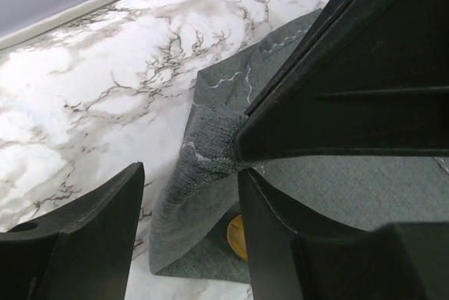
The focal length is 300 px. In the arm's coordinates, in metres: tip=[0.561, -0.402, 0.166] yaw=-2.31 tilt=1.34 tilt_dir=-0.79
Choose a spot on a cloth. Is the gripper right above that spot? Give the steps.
Cloth: pixel (364, 192)
Spot straight below the gripper: (190, 170)
Gap right in the picture ≈ 0.217 m
Gap up in the picture ≈ 0.038 m (measured in the arm's xy plane; from this camera angle, the point appears below the landing spot)
Picture right, in the arm's axes = (cos(yaw), sin(yaw)) = (cos(-2.31), sin(-2.31)) = (-0.674, -0.739)
Picture up, in the arm's axes = (-sin(yaw), cos(yaw)) = (0.739, -0.674)
Move = gap right × picture right + gap up × picture up = 0.217 × (-0.674, -0.739) + 0.038 × (0.739, -0.674) = (-0.118, -0.186) m
New position = tip + move = (0.561, -0.402) + (-0.118, -0.186) = (0.443, -0.588) m
Distance to move = √((-0.118)² + (-0.186)²) = 0.220 m
Lined up (within 0.02 m)? 0.220 ≥ 0.02, so no
